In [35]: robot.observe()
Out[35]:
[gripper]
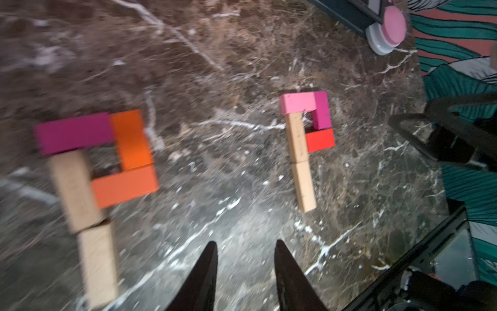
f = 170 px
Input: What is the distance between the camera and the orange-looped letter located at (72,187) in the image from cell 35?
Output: 0.18 m
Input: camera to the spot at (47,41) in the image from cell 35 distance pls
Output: 0.18 m
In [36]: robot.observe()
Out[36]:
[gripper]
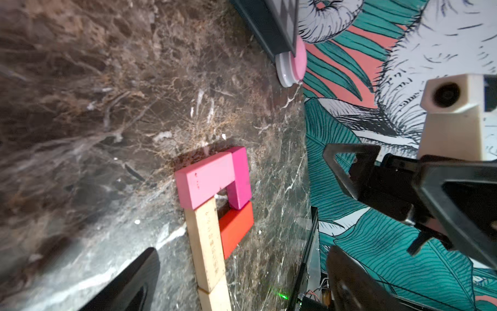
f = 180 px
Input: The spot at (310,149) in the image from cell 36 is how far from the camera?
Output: 0.62 m
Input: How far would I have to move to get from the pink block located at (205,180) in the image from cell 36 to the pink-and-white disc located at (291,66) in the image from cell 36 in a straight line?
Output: 0.25 m
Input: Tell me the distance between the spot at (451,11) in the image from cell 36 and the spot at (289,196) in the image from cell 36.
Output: 0.49 m
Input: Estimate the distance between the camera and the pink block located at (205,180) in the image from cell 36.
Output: 0.15 m
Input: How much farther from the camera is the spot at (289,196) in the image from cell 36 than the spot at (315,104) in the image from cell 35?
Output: 0.11 m
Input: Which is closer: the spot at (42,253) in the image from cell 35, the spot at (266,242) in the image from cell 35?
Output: the spot at (42,253) in the image from cell 35
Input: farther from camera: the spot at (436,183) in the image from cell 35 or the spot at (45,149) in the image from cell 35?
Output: the spot at (436,183) in the image from cell 35
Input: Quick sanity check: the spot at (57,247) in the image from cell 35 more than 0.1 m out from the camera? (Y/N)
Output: Y
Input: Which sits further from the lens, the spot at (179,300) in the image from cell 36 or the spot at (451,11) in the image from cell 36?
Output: the spot at (451,11) in the image from cell 36
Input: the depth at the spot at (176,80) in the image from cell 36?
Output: 0.15 m
